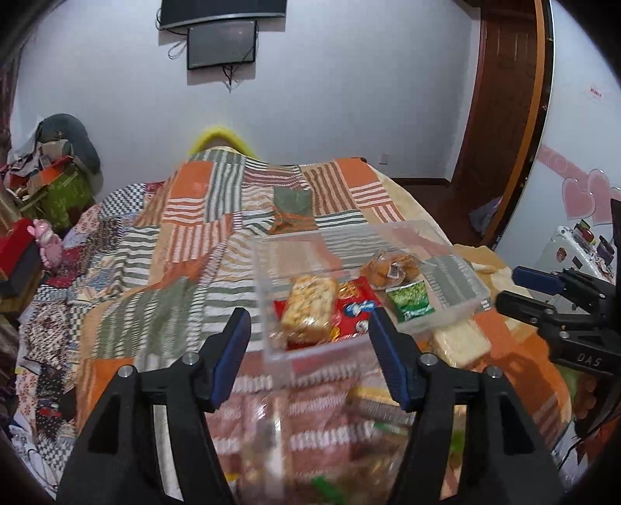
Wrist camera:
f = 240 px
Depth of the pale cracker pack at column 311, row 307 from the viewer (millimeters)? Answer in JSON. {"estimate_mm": 225}
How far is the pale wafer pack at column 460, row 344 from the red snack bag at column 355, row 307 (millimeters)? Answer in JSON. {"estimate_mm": 131}
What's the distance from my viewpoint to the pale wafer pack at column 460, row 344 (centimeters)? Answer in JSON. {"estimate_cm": 21.3}
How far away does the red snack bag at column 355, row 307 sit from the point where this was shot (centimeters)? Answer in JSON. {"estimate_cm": 25.5}
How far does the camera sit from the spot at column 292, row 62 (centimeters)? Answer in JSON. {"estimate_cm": 112.1}
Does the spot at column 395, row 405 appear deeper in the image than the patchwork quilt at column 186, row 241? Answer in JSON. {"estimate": false}
